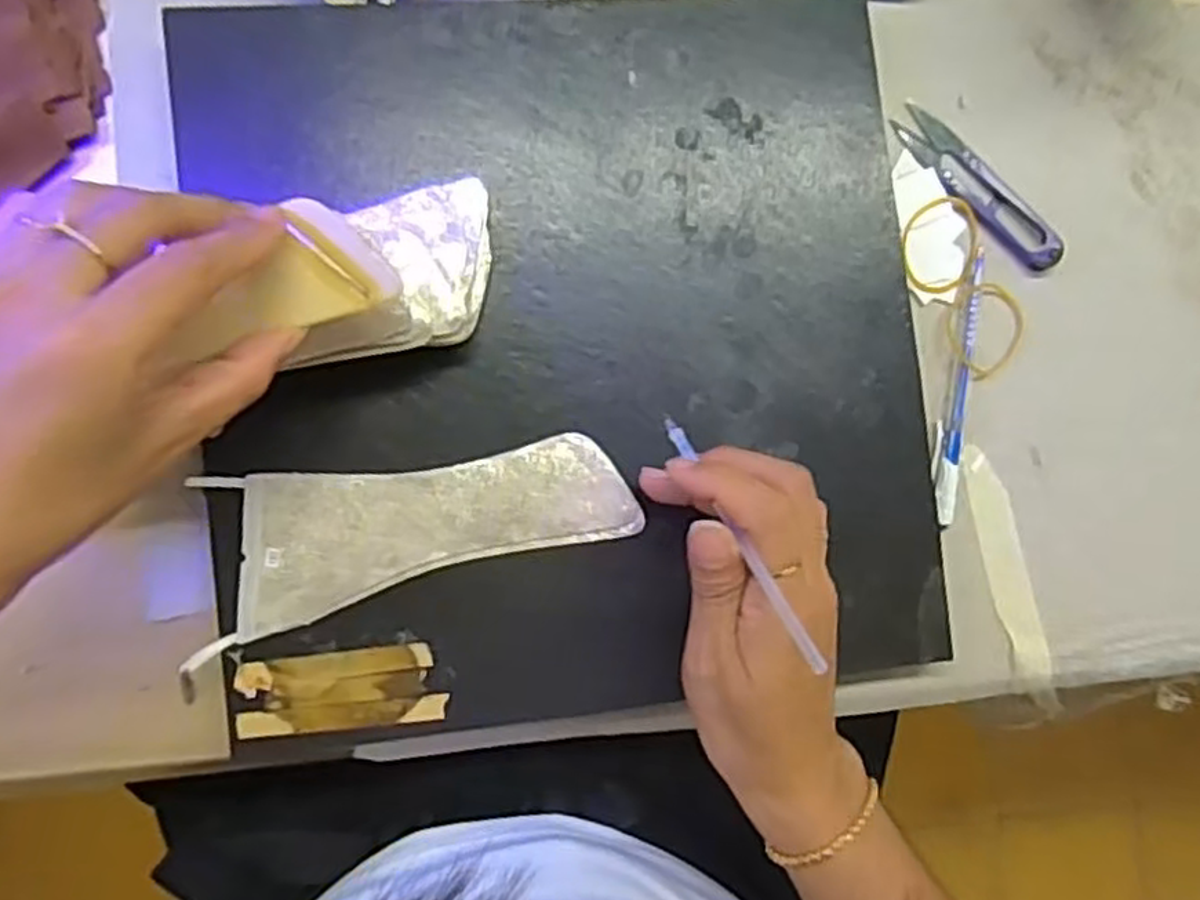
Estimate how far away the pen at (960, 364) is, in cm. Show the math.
Edge pixels: (979, 234), (941, 528)
Actual size across the view ≈ 13.9 cm
Size in the image = √((979 − 941)² + (528 − 234)²) = 296 px
Focal length ≈ 920 px
Depth = focal length × actual size ÷ size in the image = 920 × 13.9 ÷ 296 = 43.2 cm
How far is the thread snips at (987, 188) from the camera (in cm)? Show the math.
Edge pixels: (904, 105), (1061, 259)
Actual size across the view ≈ 10.5 cm
Size in the image = √((1061 − 904)² + (259 − 105)²) = 220 px
Depth = focal length × actual size ÷ size in the image = 920 × 10.5 ÷ 220 = 43.9 cm
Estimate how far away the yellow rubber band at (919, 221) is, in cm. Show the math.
Edge pixels: (943, 195), (943, 292)
Actual size across the view ≈ 4.6 cm
Size in the image = 292 − 195 = 97 px
Depth = focal length × actual size ÷ size in the image = 920 × 4.6 ÷ 97 = 43.6 cm
